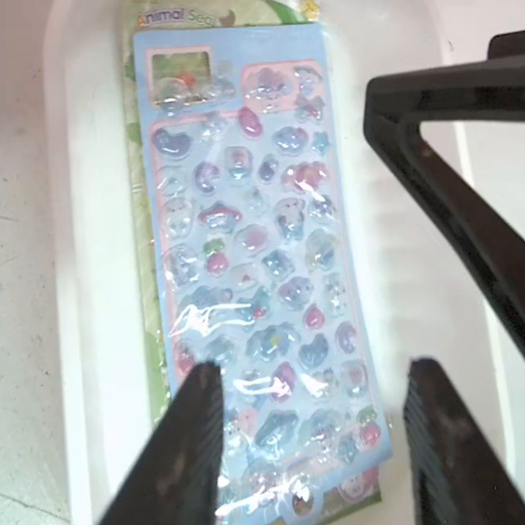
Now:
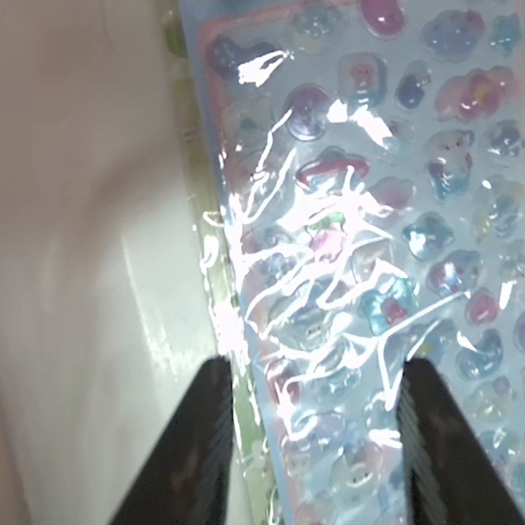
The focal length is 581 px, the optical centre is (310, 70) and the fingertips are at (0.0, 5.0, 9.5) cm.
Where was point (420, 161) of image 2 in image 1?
[272, 215]
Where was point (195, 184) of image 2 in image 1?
[132, 218]
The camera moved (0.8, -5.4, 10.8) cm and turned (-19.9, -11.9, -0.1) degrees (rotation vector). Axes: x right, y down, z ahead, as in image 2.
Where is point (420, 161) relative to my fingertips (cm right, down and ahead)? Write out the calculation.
Match in image 1: (272, 215)
Lens distortion: small
Corrected for the turn = (272, 215) rotated by (19.9, 11.9, 0.1) degrees = (394, 10)
Disparity in y = 10 - 161 = -151 px
Pixels from centre = 10 - 70 = -60 px
Depth = (focal length * move down - pixels from centre * move ahead) / disparity = (581 * (-5.4) - (-60) * 10.8) / (-151) = (-3137.4 - (-648)) / (-151) = -2489.4 / (-151) = 16.5 cm
Right of the camera ≈ 3.1 cm
Down from the camera ≈ 2.4 cm
Offset = (right, down, depth) - fingertips = (3.1, 2.4, 16.5) - (0.0, 5.0, 9.5) = (3.1, -2.6, 7.0) cm
Between the fingers? no
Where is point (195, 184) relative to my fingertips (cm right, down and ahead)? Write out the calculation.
Match in image 1: (132, 218)
Lens distortion: small
Corrected for the turn = (132, 218) rotated by (19.9, 11.9, 0.1) degrees = (262, 10)
Disparity in y = 10 - 184 = -174 px
Pixels from centre = 10 - 70 = -60 px
Depth = (focal length * move down - pixels from centre * move ahead) / disparity = (581 * (-5.4) - (-60) * 10.8) / (-174) = (-3137.4 - (-648)) / (-174) = -2489.4 / (-174) = 14.3 cm
Right of the camera ≈ -2.8 cm
Down from the camera ≈ 2.6 cm
Offset = (right, down, depth) - fingertips = (-2.8, 2.6, 14.3) - (0.0, 5.0, 9.5) = (-2.8, -2.4, 4.8) cm
Between the fingers? no
